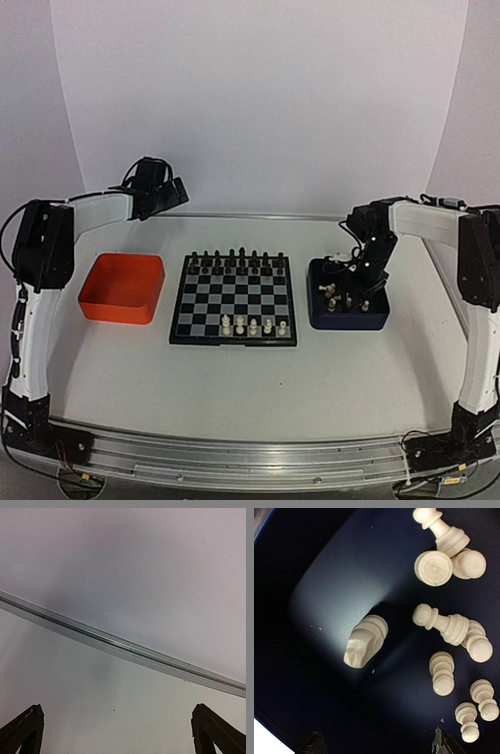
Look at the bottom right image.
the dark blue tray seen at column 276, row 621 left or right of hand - left
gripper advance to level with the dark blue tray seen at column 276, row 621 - 5.6 cm
